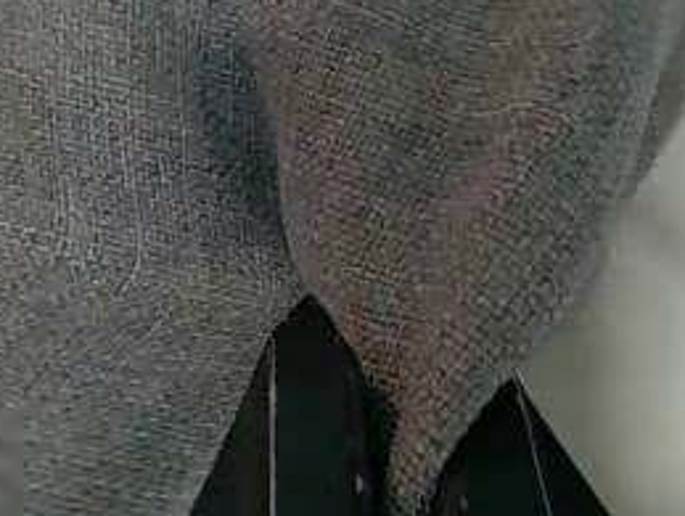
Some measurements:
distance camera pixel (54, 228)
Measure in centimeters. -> Depth: 10.7cm.
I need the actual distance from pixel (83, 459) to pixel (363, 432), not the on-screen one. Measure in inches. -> About 1.3in, straight-line.
